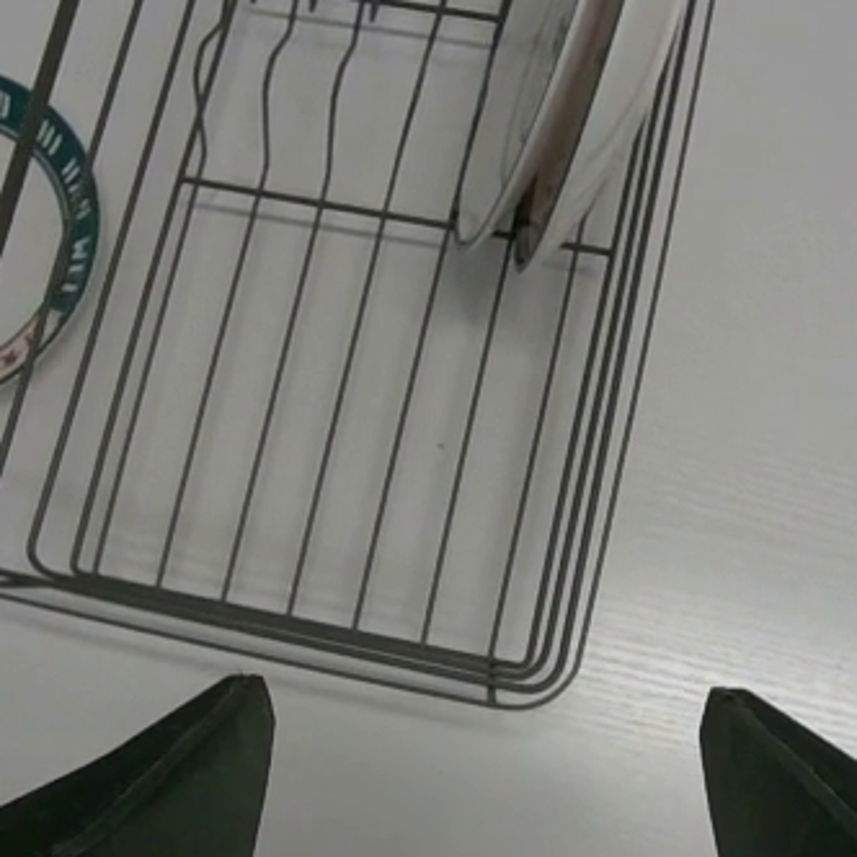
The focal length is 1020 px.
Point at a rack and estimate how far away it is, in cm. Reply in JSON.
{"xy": [318, 440], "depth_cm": 47.2}
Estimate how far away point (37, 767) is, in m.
0.456
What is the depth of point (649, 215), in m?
0.479
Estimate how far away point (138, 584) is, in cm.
46.4
